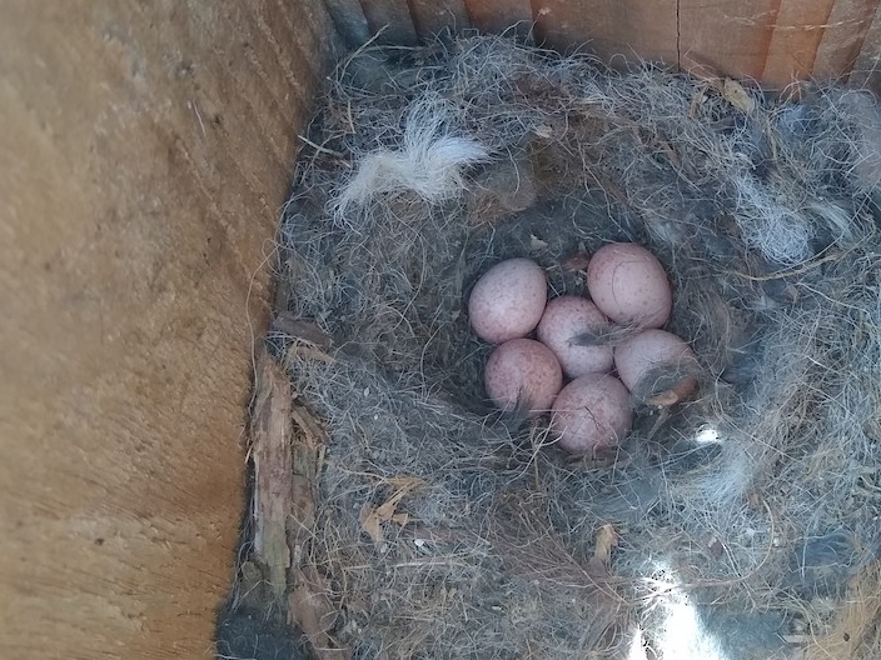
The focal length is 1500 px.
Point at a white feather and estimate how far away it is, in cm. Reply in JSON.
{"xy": [413, 164], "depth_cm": 25.5}
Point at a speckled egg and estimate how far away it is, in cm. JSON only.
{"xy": [630, 285], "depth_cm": 26.5}
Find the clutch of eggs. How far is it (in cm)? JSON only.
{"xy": [582, 345], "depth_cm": 27.0}
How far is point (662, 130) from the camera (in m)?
0.255
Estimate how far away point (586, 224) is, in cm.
27.6
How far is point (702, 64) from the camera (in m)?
0.250
